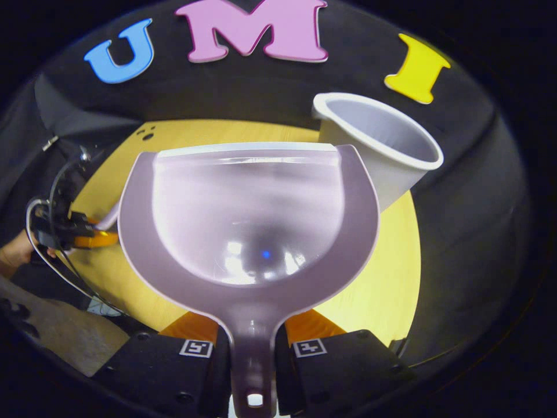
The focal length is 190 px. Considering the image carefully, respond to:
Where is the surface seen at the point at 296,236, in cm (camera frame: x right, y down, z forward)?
(1.6, 2.7, 15.8)

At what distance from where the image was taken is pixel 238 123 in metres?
0.53

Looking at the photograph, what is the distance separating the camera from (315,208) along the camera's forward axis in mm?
165

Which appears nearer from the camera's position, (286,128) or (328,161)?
(328,161)

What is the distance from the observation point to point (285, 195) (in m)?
0.16

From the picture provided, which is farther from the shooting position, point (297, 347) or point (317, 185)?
point (317, 185)

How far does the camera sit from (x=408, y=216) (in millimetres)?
374

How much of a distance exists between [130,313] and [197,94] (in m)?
0.71

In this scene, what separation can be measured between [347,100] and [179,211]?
0.37 meters

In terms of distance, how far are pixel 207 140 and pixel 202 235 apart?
0.44 meters

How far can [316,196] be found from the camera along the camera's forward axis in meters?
0.17

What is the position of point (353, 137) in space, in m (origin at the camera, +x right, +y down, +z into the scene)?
(0.098, -0.101, 0.206)

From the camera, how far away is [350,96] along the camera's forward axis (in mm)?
296

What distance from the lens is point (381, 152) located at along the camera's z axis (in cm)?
19.4

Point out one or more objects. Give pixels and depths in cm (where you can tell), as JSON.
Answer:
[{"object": "dustpan", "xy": [250, 232]}, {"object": "white garbage bin", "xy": [383, 151], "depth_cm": 19.3}]

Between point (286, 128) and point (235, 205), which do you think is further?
point (286, 128)

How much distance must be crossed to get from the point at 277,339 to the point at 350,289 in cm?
24.4

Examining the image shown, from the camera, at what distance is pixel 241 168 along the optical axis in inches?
6.26
